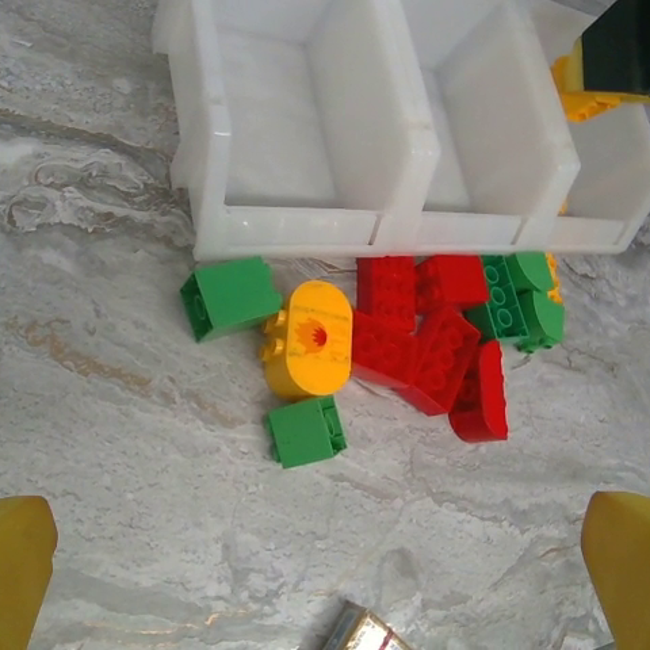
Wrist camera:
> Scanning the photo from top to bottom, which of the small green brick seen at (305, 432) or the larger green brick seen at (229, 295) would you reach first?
The larger green brick.
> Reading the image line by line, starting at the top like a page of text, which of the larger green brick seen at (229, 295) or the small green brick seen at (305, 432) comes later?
The small green brick.
